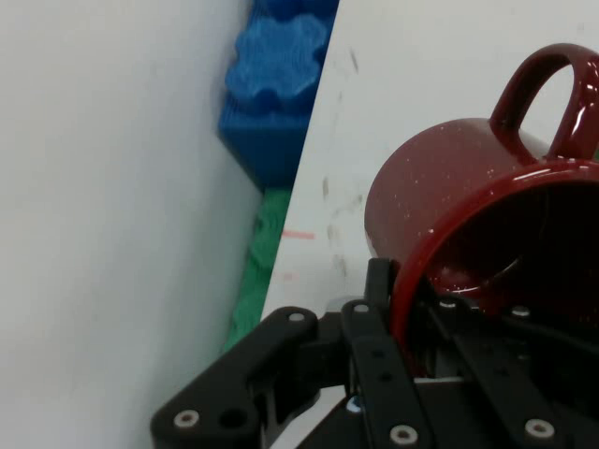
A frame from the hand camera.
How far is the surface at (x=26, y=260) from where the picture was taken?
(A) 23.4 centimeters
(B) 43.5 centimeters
B

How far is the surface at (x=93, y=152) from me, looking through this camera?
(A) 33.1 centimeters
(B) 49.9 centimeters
B

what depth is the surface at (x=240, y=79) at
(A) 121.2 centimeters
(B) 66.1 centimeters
B

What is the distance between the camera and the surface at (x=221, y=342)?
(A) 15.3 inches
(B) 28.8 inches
B

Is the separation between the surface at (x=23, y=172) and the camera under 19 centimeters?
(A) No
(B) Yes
A

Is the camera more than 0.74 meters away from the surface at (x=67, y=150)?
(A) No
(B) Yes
A

